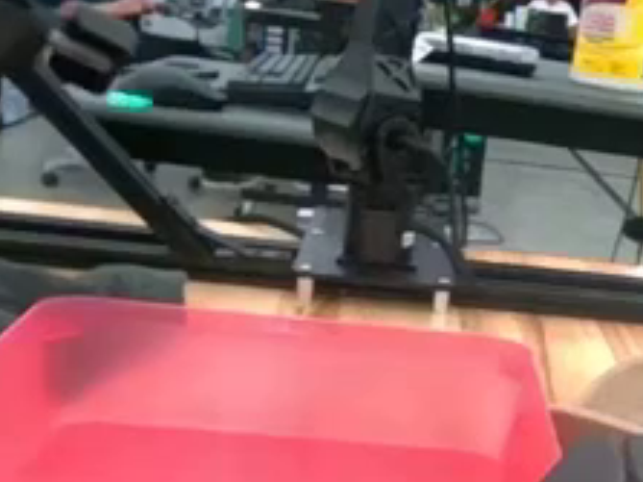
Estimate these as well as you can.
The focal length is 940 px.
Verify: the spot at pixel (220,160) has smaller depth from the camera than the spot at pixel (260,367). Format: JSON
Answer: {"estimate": false}
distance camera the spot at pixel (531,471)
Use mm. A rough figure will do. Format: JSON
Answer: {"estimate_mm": 435}
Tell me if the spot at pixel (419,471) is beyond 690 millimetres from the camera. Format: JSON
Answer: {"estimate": false}
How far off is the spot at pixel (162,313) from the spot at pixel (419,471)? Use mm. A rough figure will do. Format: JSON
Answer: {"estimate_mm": 152}
